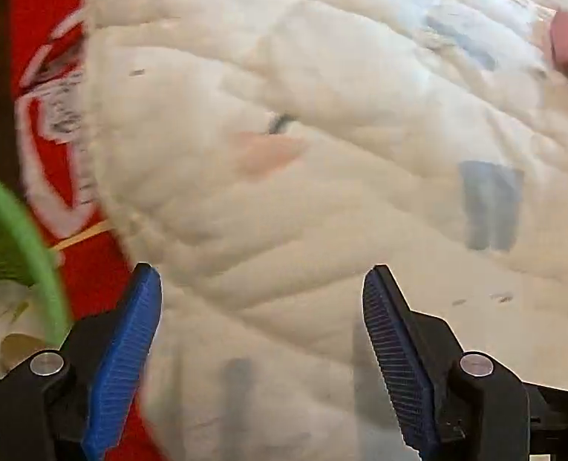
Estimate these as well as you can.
Not the pixel distance, the real one: how far is pixel (309, 37) from pixel (478, 365)?
16.7 centimeters
What distance separates pixel (478, 365) from the camera?
7.9 centimeters
Pixel (309, 37) vs pixel (255, 375): is the first one farther from the camera?
yes
Quick check: how far is pixel (203, 245) from pixel (88, 185)?
11.6 centimeters
